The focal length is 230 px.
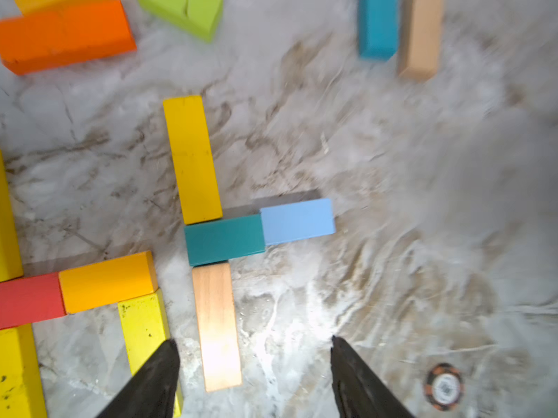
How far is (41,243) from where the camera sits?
6.19 inches

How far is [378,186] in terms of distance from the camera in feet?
0.75

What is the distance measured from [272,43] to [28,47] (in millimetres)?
181

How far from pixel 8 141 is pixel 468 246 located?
40.4 cm

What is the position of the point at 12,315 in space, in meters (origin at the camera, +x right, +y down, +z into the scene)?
(-0.182, 0.068, 0.139)

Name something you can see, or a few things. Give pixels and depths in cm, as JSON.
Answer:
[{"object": "yellow bar", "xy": [191, 159], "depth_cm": 17.4}, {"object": "red block", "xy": [13, 304], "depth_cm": 13.9}, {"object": "counter", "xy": [431, 180], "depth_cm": 24.4}, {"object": "chip", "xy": [443, 387], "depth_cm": 23.3}, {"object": "pale blue block", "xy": [296, 220], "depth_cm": 19.2}, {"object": "amber block", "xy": [108, 282], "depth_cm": 15.5}]

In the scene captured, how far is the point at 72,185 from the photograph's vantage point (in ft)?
0.54

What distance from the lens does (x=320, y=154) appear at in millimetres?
217

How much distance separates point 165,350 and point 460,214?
279 millimetres

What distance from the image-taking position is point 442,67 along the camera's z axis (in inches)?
9.99

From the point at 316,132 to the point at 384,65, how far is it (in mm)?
93

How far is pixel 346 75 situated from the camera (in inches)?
8.94

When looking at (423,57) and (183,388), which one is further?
(423,57)

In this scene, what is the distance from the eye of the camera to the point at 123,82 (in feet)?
0.58

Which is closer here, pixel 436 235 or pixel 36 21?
pixel 36 21

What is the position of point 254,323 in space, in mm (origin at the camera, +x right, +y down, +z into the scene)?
(-22, 91, 194)

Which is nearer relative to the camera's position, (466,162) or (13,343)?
(13,343)

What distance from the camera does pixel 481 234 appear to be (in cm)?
25.5
